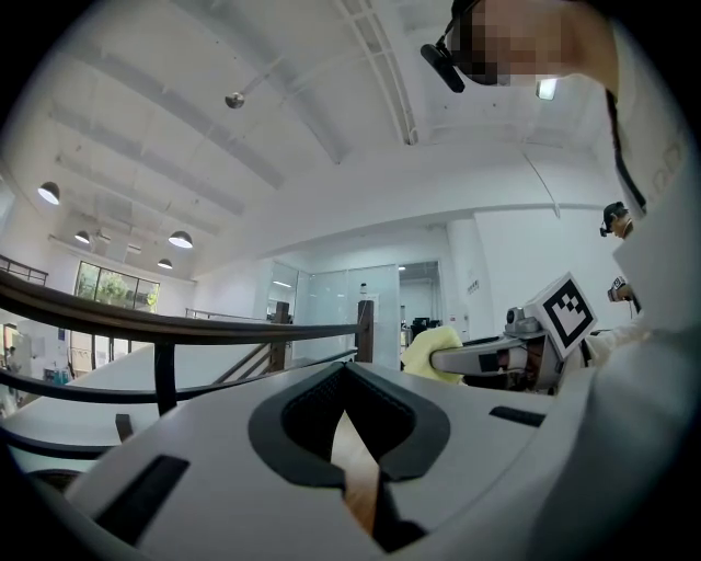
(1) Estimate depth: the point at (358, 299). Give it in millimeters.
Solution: about 4228 mm
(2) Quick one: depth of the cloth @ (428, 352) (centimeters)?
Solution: about 18.7 cm
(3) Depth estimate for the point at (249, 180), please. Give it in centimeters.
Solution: about 302.7 cm
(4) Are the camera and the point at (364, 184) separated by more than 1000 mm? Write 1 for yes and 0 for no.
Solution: 1
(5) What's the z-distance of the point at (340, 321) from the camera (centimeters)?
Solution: about 431.9 cm
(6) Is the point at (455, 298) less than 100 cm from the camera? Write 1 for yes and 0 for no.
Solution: 0
